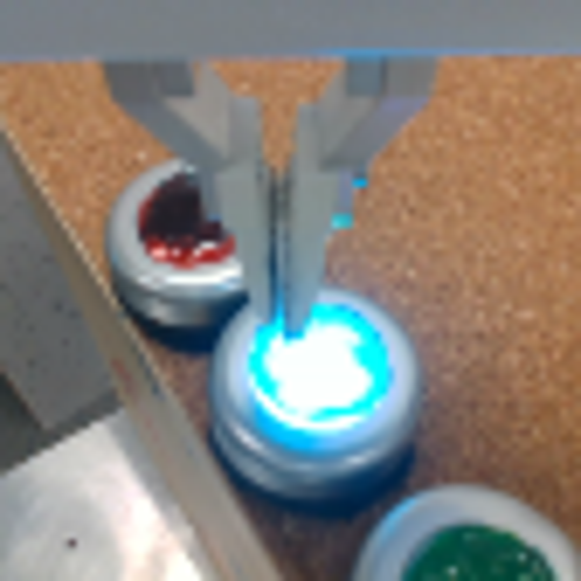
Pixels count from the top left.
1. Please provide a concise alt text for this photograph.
Gripper touching a glowing button among other buttons
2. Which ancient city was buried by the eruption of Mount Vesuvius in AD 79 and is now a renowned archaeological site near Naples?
Pompeii
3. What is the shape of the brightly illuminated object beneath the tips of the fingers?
Round
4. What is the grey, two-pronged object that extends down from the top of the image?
A robotic gripper
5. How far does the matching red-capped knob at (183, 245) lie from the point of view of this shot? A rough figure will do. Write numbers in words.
ten inches
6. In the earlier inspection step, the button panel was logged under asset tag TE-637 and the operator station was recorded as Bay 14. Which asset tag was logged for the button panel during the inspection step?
The button panel was logged under asset tag TE-637.
